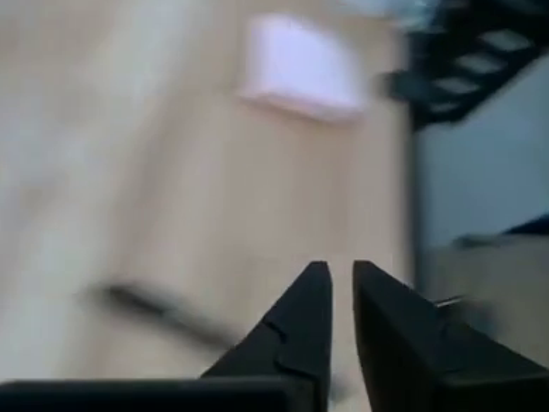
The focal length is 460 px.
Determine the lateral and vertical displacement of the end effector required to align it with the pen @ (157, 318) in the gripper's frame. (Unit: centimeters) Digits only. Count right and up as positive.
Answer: (-8.0, -8.0)
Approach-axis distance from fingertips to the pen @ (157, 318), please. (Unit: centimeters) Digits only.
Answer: 9.9
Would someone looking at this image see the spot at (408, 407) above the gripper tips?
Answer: no
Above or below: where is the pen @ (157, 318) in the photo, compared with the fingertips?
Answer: below
